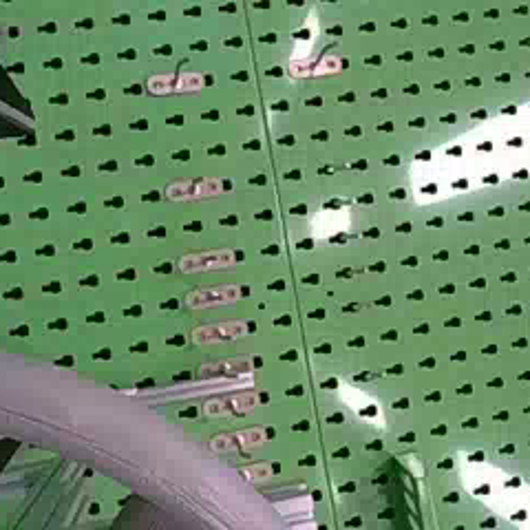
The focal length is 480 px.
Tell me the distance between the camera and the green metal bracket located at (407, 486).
64.0cm.
